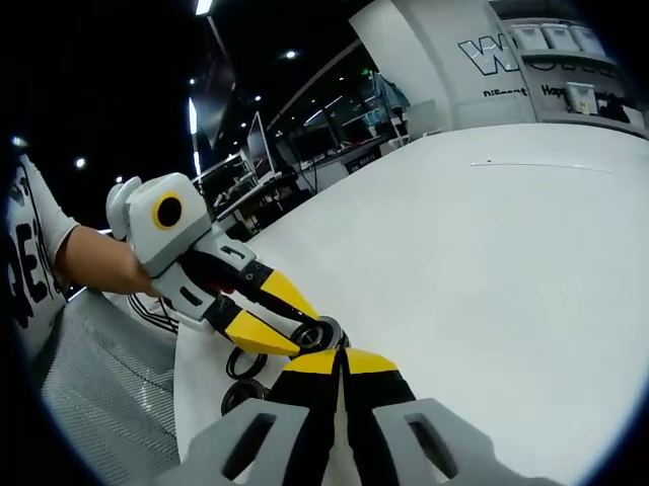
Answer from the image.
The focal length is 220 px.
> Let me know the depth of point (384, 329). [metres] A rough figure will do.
0.14
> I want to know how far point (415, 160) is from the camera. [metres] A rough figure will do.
0.54
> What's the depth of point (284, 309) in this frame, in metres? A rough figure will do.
0.15
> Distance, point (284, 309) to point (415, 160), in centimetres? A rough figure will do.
55
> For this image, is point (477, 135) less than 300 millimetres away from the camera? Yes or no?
No
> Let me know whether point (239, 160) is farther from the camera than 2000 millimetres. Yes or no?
Yes
